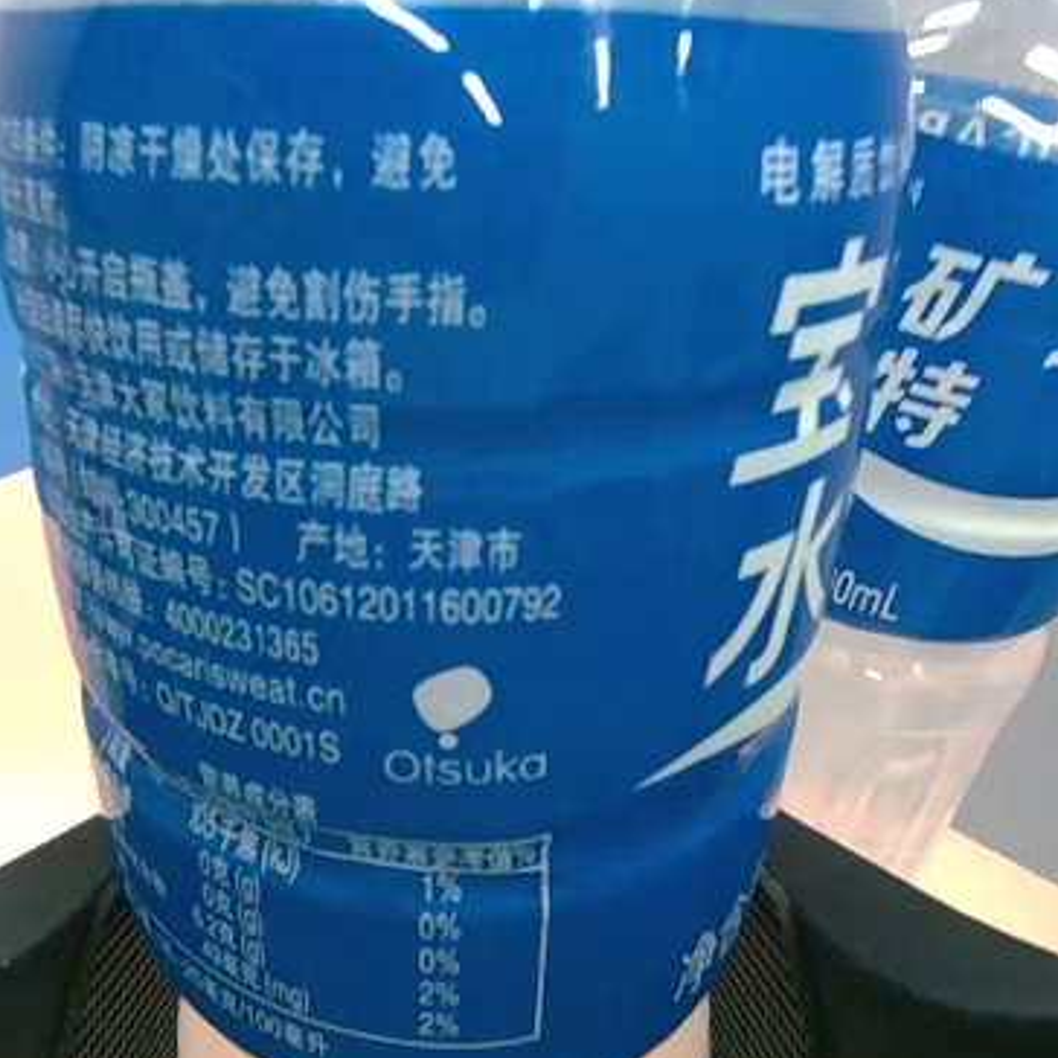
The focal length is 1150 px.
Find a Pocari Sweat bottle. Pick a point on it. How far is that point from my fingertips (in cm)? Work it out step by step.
Where the fingertips would meet: at (449, 747), depth ~ 14.9 cm
Pocari Sweat bottle: at (443, 225), depth ~ 5.3 cm
Forward = object depth - fingertip depth = 5.3 - 14.9 = -9.6 cm
Right of the fingertips ~ 0.1 cm
Down from the fingertips ~ -3.7 cm
Total distance = sqrt(forward**2 + right**2 + down**2) = sqrt((-9.6)**2 + 0.1**2 + (-3.7)**2) = 10.3 cm
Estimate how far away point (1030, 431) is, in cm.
14.6
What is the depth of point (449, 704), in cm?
6.5
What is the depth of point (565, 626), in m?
0.064
